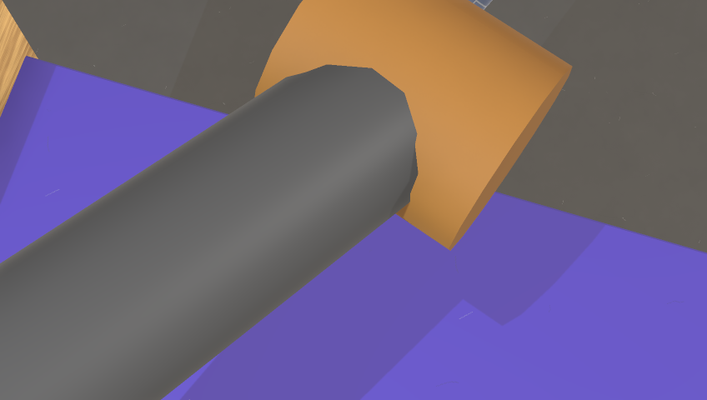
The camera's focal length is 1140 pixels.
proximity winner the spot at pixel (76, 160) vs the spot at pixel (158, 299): The spot at pixel (158, 299).
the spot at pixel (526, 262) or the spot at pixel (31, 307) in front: The spot at pixel (31, 307).
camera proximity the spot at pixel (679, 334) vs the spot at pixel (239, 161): The spot at pixel (239, 161).
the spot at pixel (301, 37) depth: 505 millimeters.
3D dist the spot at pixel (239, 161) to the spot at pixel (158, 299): 68 millimeters.
